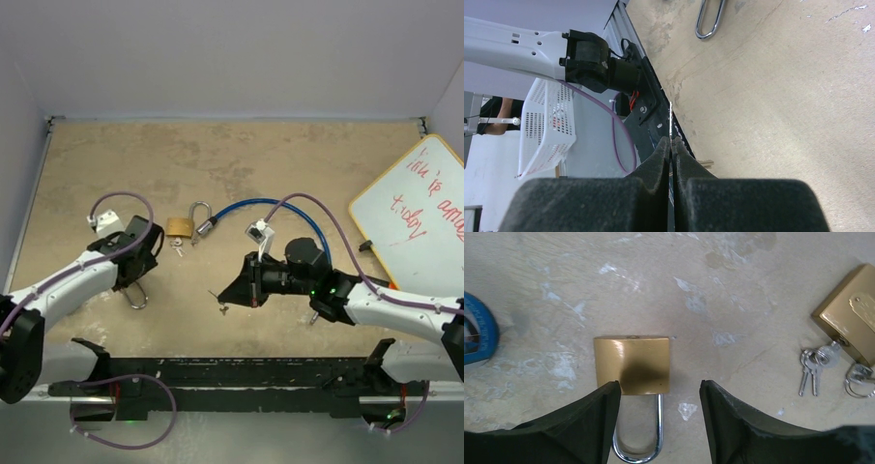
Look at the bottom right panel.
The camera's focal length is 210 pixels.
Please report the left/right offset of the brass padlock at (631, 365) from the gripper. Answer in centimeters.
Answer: Something like 2.3 cm left.
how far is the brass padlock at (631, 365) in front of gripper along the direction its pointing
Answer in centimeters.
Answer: About 1.6 cm.
